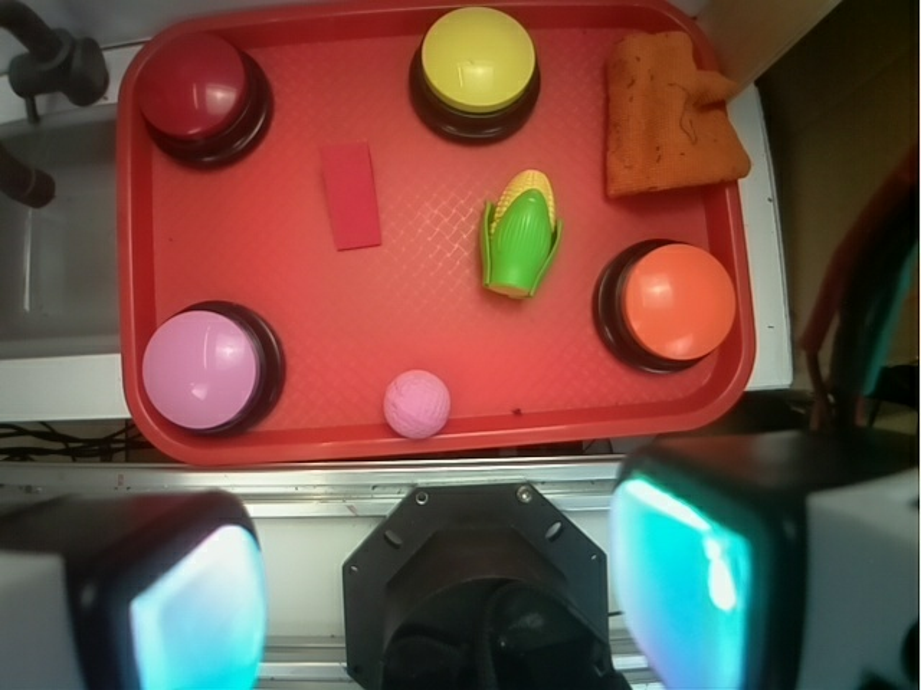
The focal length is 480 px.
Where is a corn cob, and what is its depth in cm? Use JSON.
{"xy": [521, 237], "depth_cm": 26.7}
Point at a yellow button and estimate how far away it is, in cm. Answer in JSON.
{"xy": [478, 56], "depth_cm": 28.0}
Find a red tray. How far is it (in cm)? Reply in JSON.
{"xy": [430, 440], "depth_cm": 29.0}
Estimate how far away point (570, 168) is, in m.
0.314
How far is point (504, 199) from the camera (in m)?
0.284
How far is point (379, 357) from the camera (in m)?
0.305
